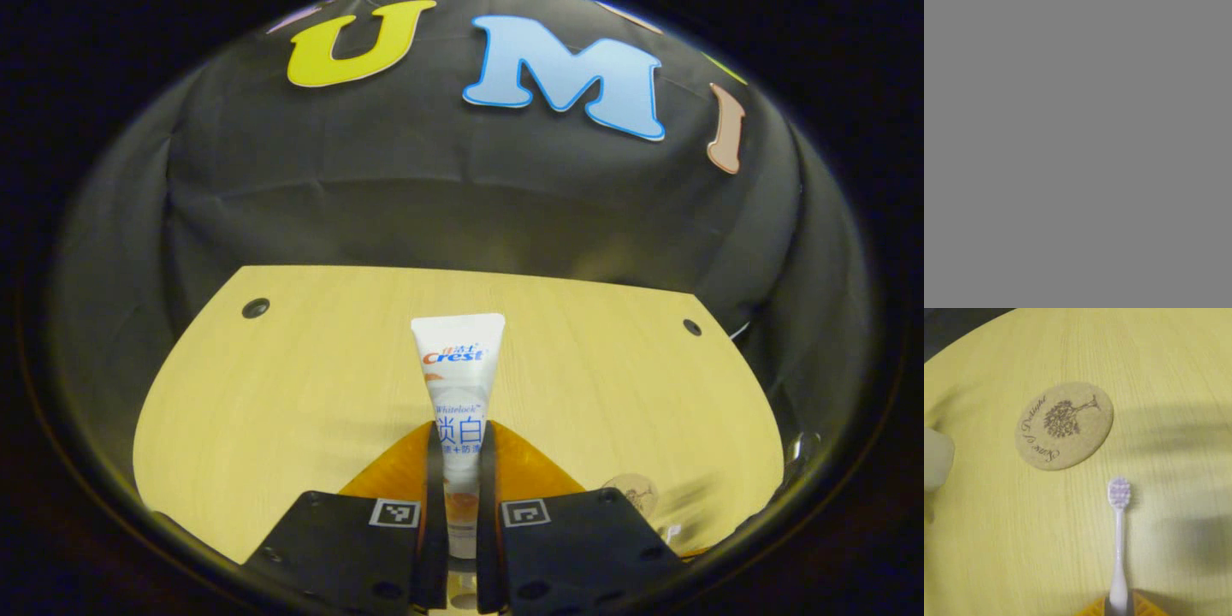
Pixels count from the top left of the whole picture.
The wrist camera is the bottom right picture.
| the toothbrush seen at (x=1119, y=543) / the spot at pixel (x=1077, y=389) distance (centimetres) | 17.4 |
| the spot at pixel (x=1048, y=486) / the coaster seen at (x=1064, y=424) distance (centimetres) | 6.8 |
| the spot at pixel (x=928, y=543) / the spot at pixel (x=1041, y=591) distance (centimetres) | 20.6 |
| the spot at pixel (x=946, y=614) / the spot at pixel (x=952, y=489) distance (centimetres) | 19.1 |
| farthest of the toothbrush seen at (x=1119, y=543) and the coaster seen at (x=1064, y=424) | coaster |
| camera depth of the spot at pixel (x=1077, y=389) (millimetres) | 237 |
